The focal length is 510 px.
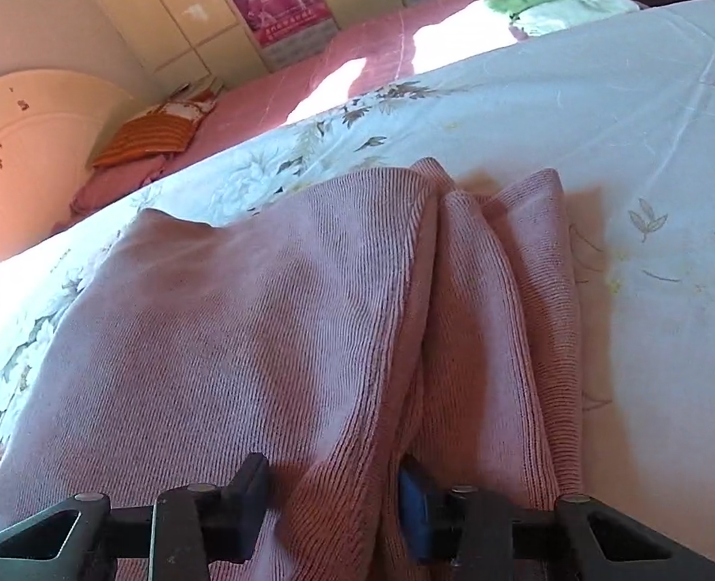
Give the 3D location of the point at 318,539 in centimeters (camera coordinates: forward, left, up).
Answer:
(10.9, 0.9, -5.8)

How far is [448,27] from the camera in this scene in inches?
51.20

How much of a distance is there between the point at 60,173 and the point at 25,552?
77.32 inches

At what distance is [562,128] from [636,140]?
5.0cm

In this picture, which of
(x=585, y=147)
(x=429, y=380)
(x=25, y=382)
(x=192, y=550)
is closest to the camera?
(x=192, y=550)

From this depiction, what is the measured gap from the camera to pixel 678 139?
0.776 feet

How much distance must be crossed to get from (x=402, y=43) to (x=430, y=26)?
0.414ft

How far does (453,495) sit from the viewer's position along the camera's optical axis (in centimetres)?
9.2

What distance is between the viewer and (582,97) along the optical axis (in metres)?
0.30

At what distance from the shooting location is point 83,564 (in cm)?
5.9

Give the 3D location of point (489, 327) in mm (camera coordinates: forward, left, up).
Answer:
(151, -40, -11)

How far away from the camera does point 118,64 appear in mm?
2135

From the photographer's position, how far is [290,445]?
0.14m

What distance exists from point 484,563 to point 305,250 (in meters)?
0.15

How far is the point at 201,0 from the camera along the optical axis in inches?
83.56

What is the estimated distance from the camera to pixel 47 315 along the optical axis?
0.45m

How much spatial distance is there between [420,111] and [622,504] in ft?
1.04

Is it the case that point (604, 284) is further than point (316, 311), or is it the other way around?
point (604, 284)

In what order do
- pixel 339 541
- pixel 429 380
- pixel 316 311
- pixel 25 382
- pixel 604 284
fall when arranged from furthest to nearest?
1. pixel 25 382
2. pixel 604 284
3. pixel 316 311
4. pixel 429 380
5. pixel 339 541

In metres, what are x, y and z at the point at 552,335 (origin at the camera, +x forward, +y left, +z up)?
(0.155, -0.063, -0.013)

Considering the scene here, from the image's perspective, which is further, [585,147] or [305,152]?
[305,152]

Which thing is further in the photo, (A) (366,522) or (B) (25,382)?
(B) (25,382)

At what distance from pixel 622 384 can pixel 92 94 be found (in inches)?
90.60
